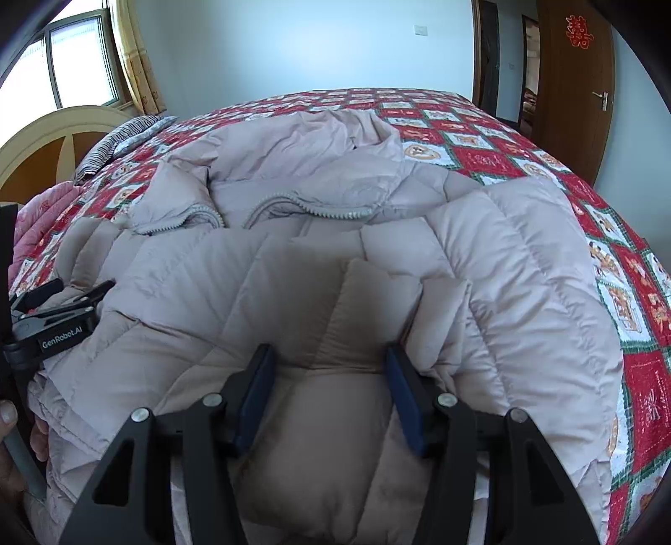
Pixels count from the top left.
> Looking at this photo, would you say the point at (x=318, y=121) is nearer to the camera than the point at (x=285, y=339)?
no
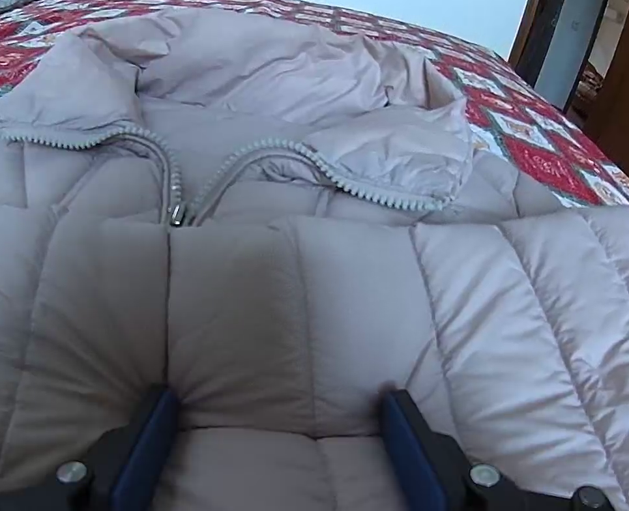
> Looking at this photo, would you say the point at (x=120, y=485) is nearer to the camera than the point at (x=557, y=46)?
yes
